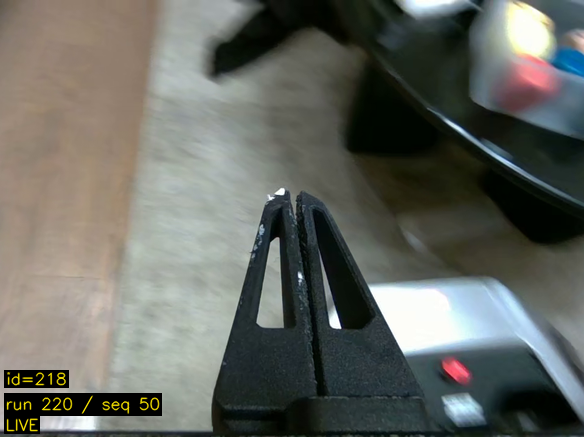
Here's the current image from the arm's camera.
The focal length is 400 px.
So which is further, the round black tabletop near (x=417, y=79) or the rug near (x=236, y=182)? The rug.
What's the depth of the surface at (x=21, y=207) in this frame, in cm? 74.9 cm.
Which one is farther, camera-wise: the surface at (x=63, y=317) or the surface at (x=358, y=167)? The surface at (x=358, y=167).
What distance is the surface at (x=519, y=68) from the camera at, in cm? 46.2 cm.
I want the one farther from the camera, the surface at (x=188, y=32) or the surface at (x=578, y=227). The surface at (x=188, y=32).
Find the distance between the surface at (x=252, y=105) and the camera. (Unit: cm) 100.8 cm.
